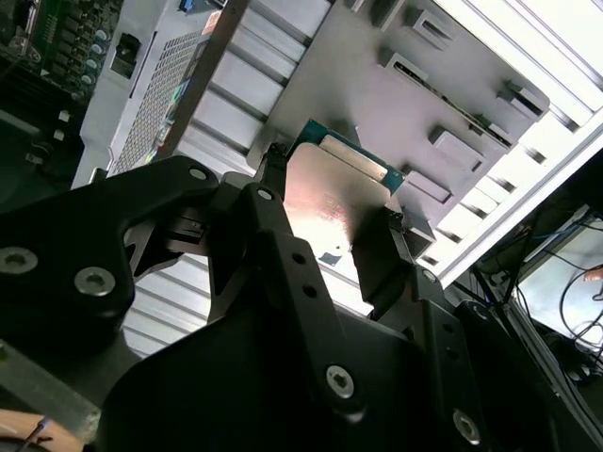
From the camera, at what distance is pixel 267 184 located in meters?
0.12

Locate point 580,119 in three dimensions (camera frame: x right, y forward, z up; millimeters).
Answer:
(272, 358, 102)

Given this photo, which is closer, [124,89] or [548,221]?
[124,89]

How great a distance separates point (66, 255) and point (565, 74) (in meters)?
0.42

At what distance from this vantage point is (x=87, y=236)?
2.80 inches

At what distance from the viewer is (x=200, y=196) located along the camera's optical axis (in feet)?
0.33

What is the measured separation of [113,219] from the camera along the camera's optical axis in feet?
0.26

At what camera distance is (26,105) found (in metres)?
0.34

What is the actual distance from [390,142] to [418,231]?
0.09m

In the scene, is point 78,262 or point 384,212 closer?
point 78,262

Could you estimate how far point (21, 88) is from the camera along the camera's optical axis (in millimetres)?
326

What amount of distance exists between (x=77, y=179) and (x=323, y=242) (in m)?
0.17

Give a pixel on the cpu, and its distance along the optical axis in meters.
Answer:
(332,192), 0.144 meters

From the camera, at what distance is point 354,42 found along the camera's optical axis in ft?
1.05

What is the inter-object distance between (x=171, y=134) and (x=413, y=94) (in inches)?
8.97

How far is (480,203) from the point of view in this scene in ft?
1.34

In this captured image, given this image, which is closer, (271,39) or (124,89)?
(124,89)

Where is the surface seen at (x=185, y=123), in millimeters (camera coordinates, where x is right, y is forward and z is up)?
(-106, 346, 93)
